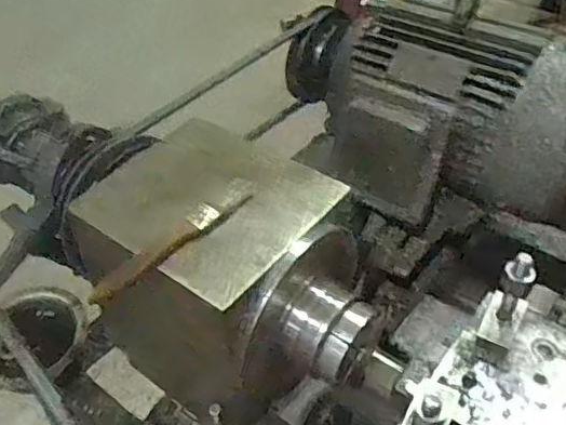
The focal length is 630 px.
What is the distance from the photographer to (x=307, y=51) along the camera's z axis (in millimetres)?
820

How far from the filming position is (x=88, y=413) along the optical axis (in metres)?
0.707

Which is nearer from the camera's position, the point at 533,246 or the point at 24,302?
the point at 24,302

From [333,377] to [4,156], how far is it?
444 mm

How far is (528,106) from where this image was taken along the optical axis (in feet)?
2.161

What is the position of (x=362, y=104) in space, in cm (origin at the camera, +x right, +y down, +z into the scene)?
(8.2, -11.3, 67.0)

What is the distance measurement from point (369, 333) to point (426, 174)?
21.4 cm

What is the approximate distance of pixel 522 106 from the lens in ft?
2.168

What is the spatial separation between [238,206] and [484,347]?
224 millimetres

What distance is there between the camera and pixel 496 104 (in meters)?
0.675

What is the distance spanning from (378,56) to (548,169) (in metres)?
0.220

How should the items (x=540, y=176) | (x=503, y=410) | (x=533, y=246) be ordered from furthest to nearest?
(x=533, y=246) → (x=540, y=176) → (x=503, y=410)

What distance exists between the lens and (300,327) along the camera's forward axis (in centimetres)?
47.4

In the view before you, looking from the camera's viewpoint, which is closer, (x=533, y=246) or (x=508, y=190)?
(x=508, y=190)

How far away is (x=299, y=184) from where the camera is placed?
51.8 centimetres

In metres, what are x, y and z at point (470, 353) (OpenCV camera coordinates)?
(0.147, 0.111, 0.514)

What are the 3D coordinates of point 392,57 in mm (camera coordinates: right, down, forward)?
(123, -175, 726)

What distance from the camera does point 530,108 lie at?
25.88 inches

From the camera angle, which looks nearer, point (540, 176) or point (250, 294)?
point (250, 294)

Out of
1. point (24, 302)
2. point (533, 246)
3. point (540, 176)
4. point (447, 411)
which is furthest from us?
point (533, 246)

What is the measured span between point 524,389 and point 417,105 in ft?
0.966

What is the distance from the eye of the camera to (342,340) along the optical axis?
463 millimetres

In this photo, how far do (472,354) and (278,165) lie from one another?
0.216 meters
